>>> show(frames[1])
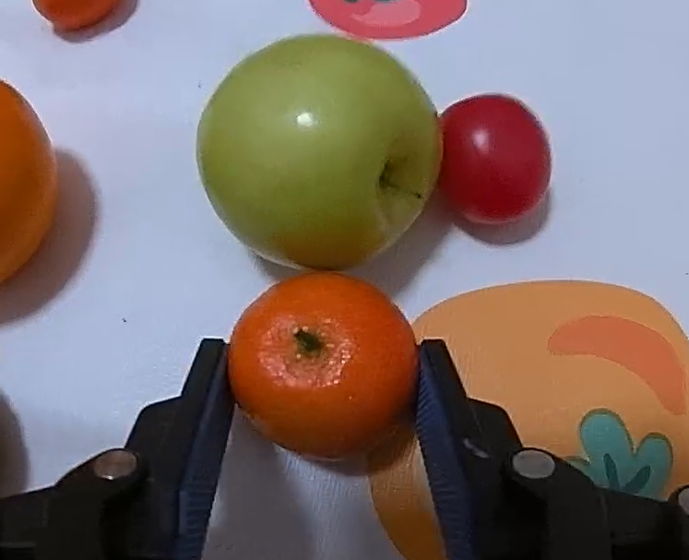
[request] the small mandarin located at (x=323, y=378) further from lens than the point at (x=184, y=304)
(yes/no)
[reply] No
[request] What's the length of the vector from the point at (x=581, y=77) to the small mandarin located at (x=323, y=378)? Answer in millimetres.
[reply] 130 millimetres
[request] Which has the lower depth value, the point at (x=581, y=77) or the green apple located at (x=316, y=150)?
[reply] The green apple located at (x=316, y=150)
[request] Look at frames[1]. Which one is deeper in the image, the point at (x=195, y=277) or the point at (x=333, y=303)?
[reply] The point at (x=195, y=277)
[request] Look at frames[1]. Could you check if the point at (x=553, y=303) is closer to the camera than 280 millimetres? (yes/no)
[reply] Yes
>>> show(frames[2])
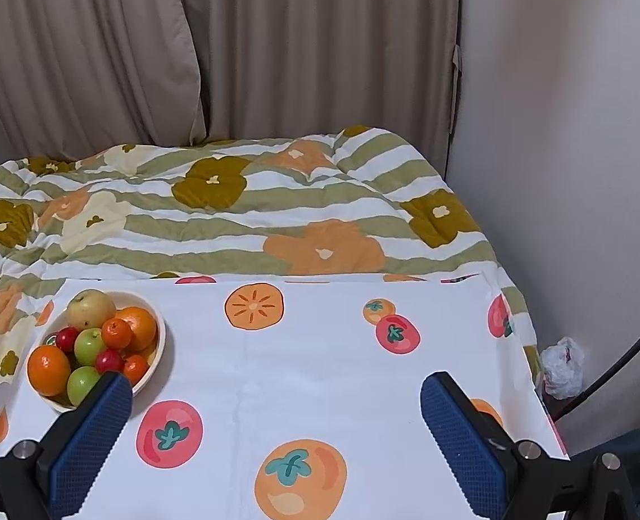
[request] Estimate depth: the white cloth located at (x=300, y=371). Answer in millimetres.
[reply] 388 millimetres
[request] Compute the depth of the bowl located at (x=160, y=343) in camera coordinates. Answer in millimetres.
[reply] 363 millimetres
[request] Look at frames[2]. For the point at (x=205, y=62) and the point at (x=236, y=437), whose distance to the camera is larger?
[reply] The point at (x=205, y=62)
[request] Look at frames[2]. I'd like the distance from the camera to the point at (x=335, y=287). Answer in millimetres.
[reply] 493 millimetres
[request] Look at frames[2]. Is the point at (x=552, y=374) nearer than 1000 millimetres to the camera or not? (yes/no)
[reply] Yes
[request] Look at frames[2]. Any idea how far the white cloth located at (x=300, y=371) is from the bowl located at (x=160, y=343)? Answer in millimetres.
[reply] 169 millimetres
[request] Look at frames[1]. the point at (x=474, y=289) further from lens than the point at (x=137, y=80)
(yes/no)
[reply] No
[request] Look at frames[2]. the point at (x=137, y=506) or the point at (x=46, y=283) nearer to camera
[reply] The point at (x=137, y=506)
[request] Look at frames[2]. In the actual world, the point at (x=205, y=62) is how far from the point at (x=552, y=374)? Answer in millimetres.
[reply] 1478 millimetres
